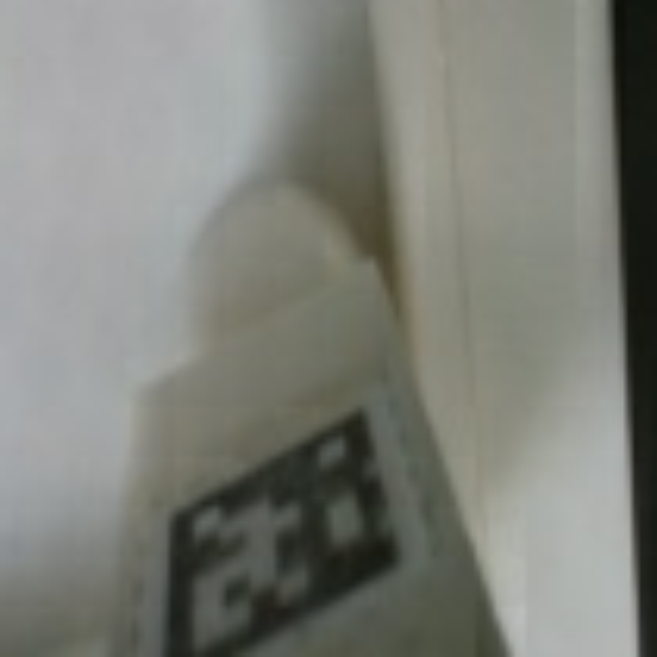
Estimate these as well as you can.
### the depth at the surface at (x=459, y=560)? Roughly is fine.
3 in

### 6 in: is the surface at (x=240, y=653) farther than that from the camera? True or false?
false

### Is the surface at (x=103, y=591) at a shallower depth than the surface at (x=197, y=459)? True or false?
false

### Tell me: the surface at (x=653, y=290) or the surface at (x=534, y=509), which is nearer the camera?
the surface at (x=534, y=509)

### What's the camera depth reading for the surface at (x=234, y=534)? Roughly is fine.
4 in

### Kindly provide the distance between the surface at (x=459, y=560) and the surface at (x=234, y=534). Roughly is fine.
1 in

